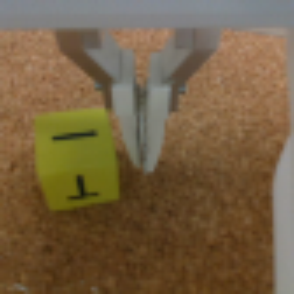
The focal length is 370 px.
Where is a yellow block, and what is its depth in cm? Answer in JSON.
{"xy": [78, 155], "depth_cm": 15.9}
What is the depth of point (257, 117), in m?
0.21
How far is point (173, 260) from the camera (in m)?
0.16
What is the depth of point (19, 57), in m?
0.24
